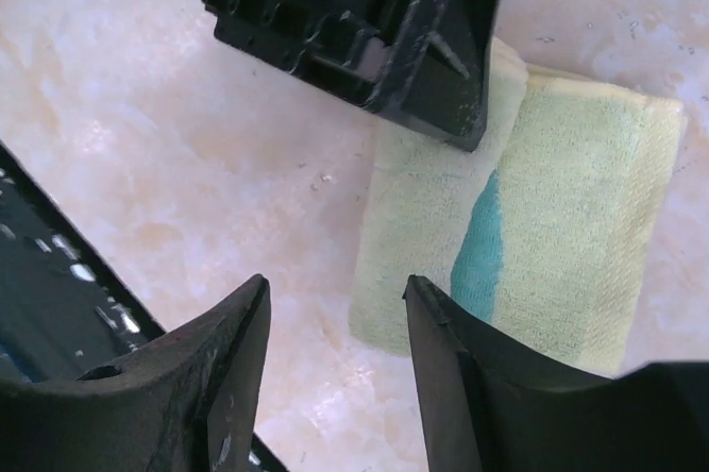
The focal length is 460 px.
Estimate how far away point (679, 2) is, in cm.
20.1
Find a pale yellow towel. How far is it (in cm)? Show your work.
Position in the image: (576, 185)
Edge pixels: (373, 182), (643, 255)
Size in pixels = √((643 - 373)² + (255 - 182)²) = 280 px
Physical size ≈ 12.4 cm
Distance = focal length · physical size / size in pixels = 460 · 12.4 / 280 = 20.4 cm
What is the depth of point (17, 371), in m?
0.232
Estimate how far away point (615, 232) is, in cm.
20.0
